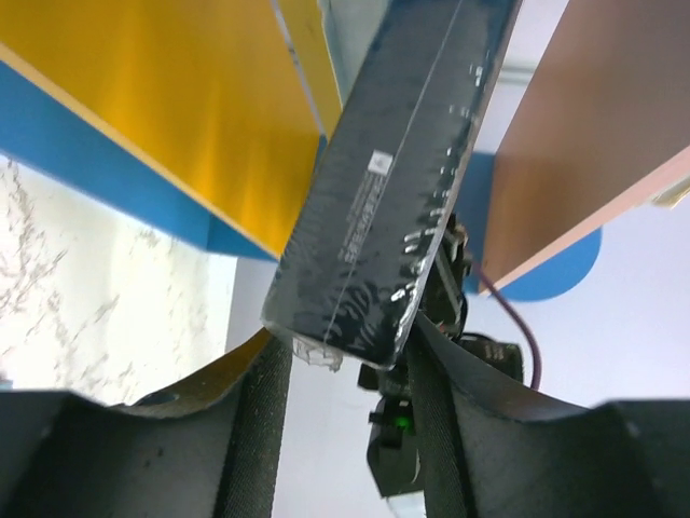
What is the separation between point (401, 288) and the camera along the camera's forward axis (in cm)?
10.3

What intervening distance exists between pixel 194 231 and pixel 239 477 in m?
0.530

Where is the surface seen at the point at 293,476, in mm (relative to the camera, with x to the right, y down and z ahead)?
(-109, 410, 798)

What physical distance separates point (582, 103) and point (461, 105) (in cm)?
22.5

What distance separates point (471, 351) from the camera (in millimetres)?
342

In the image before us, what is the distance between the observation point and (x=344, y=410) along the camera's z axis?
2.563 feet

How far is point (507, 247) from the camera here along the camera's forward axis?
0.435m

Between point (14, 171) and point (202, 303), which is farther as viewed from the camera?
point (202, 303)

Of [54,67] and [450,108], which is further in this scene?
[54,67]

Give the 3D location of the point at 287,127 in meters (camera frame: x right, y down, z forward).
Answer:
(-0.070, -0.145, 0.460)

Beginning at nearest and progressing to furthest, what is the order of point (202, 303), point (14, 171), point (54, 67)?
point (54, 67) < point (14, 171) < point (202, 303)

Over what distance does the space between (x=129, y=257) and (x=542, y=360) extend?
0.653 metres

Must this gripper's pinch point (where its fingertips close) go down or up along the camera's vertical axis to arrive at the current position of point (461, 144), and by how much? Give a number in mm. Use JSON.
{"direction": "up", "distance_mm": 49}

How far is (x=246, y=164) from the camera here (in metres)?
0.375

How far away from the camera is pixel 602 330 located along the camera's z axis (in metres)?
0.709

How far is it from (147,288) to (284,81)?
0.288 meters

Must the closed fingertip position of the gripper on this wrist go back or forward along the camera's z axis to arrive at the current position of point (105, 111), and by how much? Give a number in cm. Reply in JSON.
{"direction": "forward", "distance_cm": 5.9}

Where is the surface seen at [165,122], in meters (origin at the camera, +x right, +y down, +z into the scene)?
(-0.114, -0.085, 0.257)

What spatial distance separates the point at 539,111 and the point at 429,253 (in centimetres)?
34.7

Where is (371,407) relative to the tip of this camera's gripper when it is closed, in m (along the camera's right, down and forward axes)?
(0.039, 0.251, 0.625)

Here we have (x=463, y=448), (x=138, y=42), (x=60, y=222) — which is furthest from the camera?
(x=60, y=222)

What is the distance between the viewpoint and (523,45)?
620 mm

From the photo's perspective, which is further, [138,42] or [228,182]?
[228,182]

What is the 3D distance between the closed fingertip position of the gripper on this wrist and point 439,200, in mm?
59

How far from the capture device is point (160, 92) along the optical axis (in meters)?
0.247

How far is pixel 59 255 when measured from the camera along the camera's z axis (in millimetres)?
370

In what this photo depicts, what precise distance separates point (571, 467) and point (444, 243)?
0.256 m
